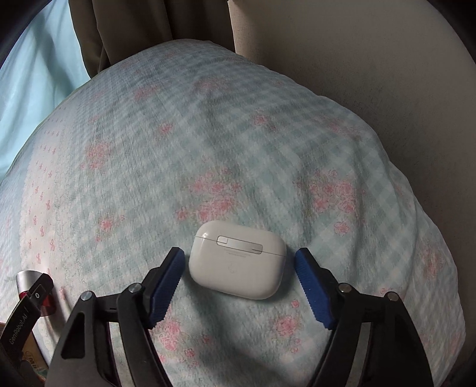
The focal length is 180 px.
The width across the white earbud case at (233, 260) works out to 2.2in.
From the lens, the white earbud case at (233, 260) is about 3.9in away.
